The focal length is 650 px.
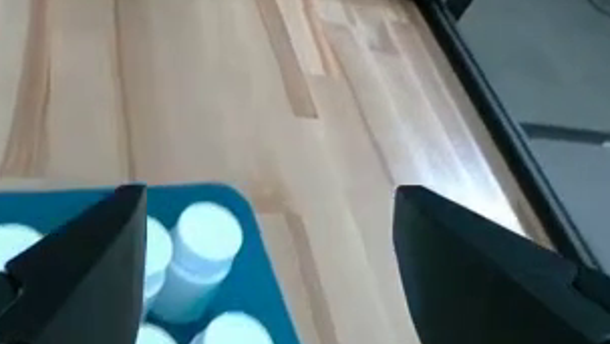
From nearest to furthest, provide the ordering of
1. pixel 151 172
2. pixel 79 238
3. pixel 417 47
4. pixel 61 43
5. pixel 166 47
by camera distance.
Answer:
pixel 79 238 → pixel 151 172 → pixel 61 43 → pixel 166 47 → pixel 417 47

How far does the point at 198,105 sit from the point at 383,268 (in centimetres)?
18.3

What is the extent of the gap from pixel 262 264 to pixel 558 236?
1.028ft

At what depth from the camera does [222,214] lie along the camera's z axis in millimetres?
353

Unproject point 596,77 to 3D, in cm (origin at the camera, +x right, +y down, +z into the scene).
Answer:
(119.1, -39.8, 282.4)

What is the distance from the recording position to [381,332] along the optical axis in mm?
446

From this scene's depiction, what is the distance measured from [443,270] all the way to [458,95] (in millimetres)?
587

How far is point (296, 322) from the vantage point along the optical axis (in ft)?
1.383

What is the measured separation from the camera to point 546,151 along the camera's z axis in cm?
233.2

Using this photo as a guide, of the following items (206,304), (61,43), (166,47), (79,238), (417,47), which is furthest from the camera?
(417,47)

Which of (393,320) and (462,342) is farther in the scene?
(393,320)

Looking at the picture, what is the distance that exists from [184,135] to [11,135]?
12.3 centimetres

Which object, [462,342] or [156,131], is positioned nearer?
[462,342]

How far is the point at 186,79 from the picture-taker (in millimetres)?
516

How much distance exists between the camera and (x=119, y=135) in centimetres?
45.3

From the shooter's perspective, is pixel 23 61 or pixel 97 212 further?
pixel 23 61

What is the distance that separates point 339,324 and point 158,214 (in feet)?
0.472

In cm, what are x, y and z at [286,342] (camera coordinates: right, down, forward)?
(-1.0, 8.4, 33.6)

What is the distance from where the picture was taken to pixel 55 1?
508 millimetres

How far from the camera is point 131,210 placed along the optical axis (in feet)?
0.301

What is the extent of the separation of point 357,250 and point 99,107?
21.2cm

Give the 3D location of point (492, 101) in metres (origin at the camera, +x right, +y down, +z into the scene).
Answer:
(0.178, -0.070, 0.654)

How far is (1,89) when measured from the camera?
0.431m
